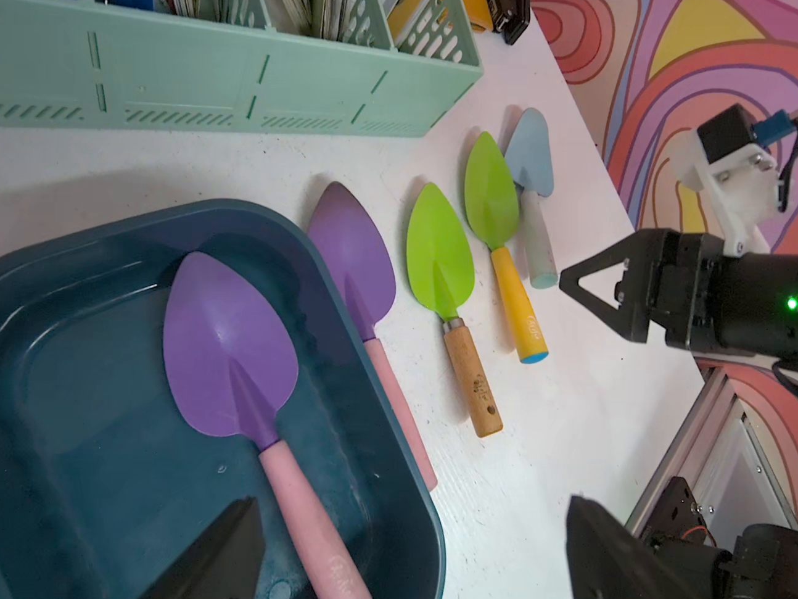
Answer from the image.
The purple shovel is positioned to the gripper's left.
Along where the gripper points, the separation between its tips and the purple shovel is 14.7 centimeters.
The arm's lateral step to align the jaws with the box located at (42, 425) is 18.3 centimeters to the left.
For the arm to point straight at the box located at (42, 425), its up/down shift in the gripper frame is 6.1 centimeters down.
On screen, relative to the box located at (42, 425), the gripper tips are lower.
